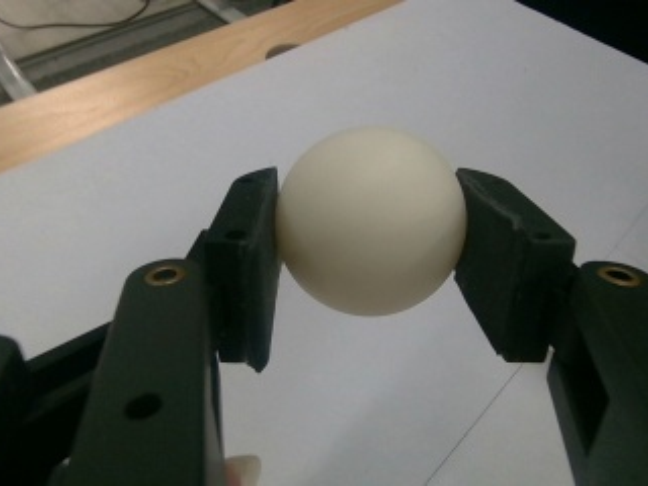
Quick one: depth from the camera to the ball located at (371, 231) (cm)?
Looks like 9.4 centimeters.

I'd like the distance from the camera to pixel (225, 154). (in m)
The camera is 0.308 meters from pixel (225, 154).

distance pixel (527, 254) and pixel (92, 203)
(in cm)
Straight line: 26.8 centimeters.

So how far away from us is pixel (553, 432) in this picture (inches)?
It's 8.1 inches away.

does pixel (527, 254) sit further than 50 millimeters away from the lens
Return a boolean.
true

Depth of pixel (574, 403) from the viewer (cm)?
Close to 7.3 centimeters.

